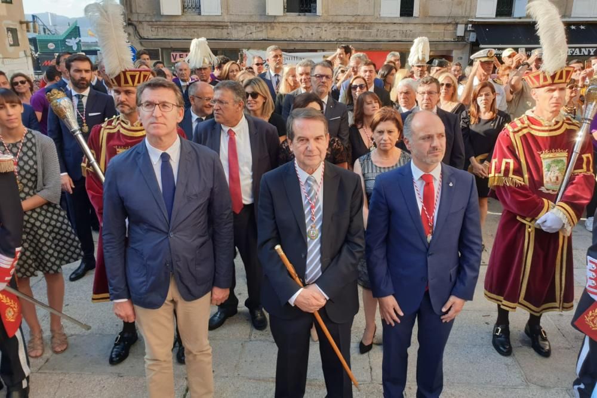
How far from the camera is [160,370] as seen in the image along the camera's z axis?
2613 mm

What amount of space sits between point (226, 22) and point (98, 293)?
17.5 meters

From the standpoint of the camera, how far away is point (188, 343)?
271 centimetres

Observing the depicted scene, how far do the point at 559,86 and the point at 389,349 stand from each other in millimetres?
2328

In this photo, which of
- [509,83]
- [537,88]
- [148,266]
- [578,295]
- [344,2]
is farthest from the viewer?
[344,2]

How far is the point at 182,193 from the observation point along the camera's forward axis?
8.12 ft

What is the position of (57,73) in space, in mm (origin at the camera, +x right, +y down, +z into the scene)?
(-4285, -2241, 7480)

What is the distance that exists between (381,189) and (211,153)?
3.61 feet

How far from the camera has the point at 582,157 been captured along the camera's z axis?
3.27 meters

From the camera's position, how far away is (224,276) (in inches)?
108

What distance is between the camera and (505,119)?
205 inches

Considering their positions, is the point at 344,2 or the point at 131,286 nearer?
the point at 131,286

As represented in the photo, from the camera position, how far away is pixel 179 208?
2.46 meters

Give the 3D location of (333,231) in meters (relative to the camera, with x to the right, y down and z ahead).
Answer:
(0.21, 0.19, 2.51)

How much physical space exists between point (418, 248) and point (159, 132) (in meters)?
1.66

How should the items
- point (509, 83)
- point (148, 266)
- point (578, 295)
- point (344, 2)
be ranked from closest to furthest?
point (148, 266) → point (578, 295) → point (509, 83) → point (344, 2)

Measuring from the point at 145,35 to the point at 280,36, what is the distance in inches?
235

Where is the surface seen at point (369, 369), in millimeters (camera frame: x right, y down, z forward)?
(552, 1317, 3256)

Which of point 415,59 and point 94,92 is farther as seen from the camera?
point 415,59

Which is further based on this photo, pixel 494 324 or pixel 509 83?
pixel 509 83

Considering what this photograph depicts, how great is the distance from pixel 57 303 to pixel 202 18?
1743 centimetres

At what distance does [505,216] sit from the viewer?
3514mm

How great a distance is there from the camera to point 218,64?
10125 millimetres
